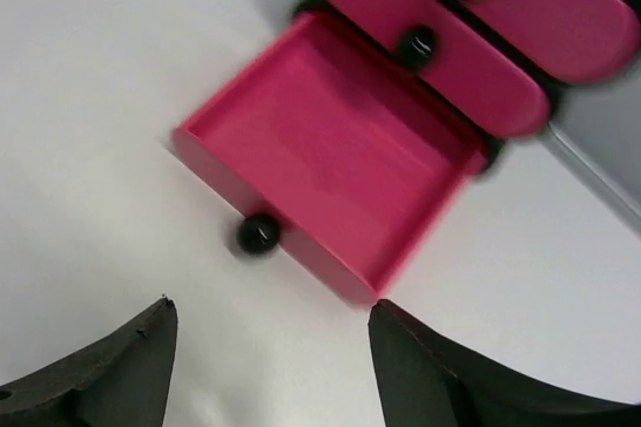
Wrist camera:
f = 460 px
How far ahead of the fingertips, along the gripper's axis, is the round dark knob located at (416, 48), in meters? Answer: 0.193 m
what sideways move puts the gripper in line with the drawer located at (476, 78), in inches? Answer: right by 5.0 in
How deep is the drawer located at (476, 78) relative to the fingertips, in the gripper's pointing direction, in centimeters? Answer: 18.7 cm
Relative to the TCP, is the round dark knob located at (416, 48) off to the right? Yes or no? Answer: yes
